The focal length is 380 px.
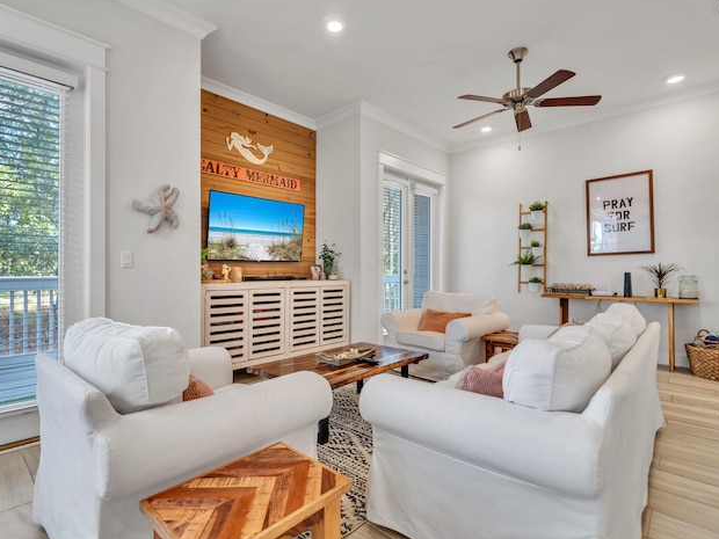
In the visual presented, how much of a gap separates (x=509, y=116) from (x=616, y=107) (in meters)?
1.19

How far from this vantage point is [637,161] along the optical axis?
4400 mm

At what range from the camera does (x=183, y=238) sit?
9.72 ft

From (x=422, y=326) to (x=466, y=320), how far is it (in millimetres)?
604

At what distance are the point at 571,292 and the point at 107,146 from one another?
15.6 ft

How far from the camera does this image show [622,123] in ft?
14.8

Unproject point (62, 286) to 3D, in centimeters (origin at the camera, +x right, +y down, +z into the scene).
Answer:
(-193, 11, 247)

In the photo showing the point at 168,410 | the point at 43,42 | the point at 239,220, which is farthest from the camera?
the point at 239,220

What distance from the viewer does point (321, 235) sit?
4896mm

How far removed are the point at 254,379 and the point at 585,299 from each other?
401 centimetres

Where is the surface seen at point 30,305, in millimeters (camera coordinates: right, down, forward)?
(-2062, 226, 2393)

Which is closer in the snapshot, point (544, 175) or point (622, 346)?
point (622, 346)

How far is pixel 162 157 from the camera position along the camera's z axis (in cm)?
284

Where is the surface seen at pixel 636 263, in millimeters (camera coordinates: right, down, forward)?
(3207, -67, 4383)

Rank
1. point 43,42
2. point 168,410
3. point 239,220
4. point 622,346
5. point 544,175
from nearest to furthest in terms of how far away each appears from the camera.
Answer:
point 168,410 → point 622,346 → point 43,42 → point 239,220 → point 544,175

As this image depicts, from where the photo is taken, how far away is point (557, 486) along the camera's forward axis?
3.44ft

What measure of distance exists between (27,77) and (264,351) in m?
2.68

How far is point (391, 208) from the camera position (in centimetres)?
518

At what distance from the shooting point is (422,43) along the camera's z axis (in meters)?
3.29

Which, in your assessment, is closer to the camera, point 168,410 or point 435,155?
point 168,410

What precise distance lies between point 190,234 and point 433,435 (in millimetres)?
2478

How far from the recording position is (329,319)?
4359mm

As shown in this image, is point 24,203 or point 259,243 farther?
point 259,243
